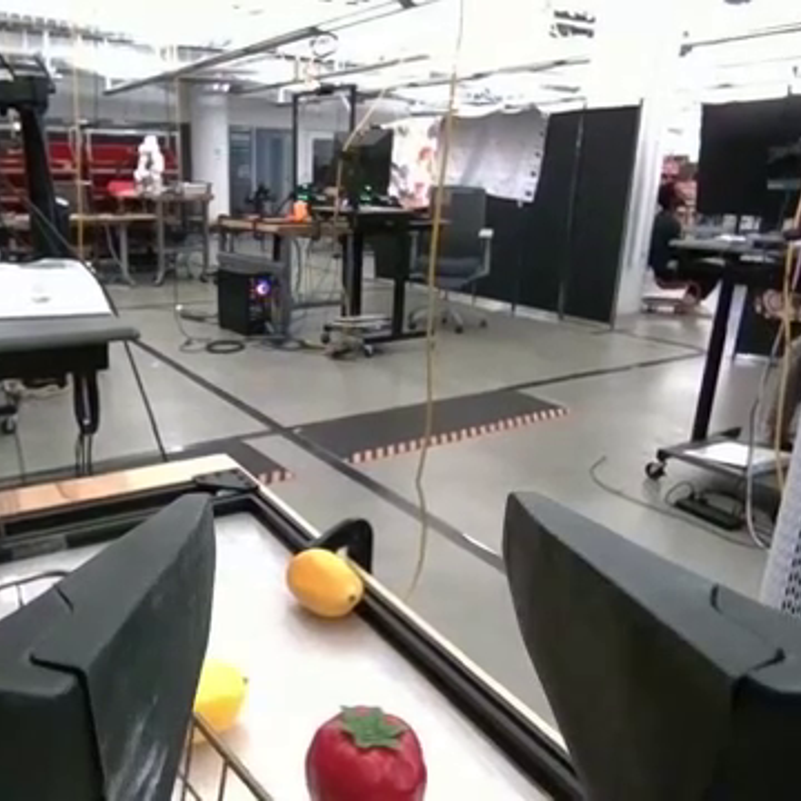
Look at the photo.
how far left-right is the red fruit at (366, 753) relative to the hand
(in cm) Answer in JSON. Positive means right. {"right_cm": 2.9}
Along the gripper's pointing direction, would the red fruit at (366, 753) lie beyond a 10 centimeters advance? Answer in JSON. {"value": true}
